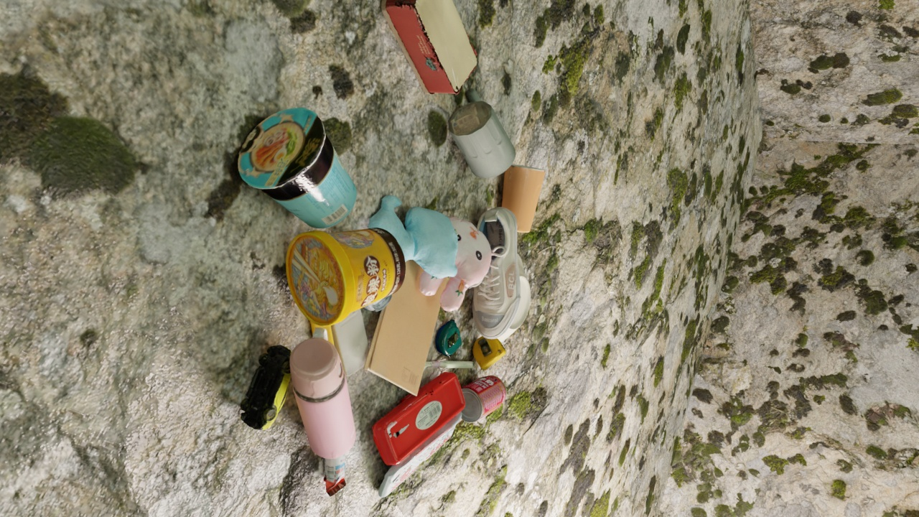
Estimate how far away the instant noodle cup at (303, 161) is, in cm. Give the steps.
Opposite edges: (266, 117), (324, 228)
Real size ≈ 15.0 cm
Size in the image = √((324 - 266)² + (228 - 117)²) = 125 px
Focal length ≈ 660 px
Depth = focal length × real size / size in the image = 660 × 15.0 / 125 = 79.2 cm
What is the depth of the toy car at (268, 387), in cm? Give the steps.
Opposite edges: (286, 347), (252, 428)
Real size ≈ 10.9 cm
Size in the image = √((286 - 252)² + (428 - 347)²) = 88 px
Depth = focal length × real size / size in the image = 660 × 10.9 / 88 = 81.8 cm
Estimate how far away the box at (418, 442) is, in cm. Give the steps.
Opposite edges: (454, 373), (381, 497)
Real size ≈ 24.0 cm
Size in the image = √((454 - 381)² + (497 - 373)²) = 144 px
Depth = focal length × real size / size in the image = 660 × 24.0 / 144 = 110.0 cm
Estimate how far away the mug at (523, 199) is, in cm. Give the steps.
Opposite edges: (535, 168), (518, 232)
Real size ≈ 12.5 cm
Size in the image = √((535 - 518)² + (232 - 168)²) = 66 px
Depth = focal length × real size / size in the image = 660 × 12.5 / 66 = 125.0 cm
